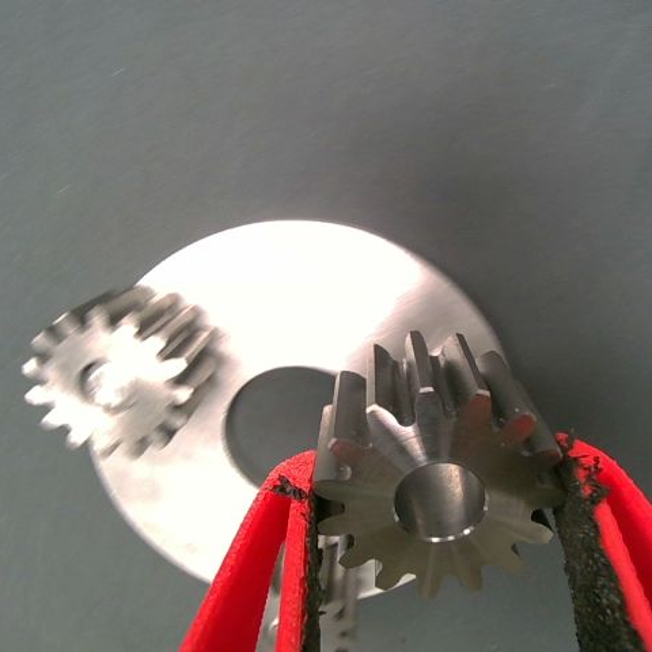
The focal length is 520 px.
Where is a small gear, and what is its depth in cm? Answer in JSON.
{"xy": [118, 367], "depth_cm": 13.0}
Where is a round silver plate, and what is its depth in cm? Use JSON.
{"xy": [294, 292], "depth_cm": 15.2}
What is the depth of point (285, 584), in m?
0.067
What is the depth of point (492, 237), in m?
0.156
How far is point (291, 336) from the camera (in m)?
0.155
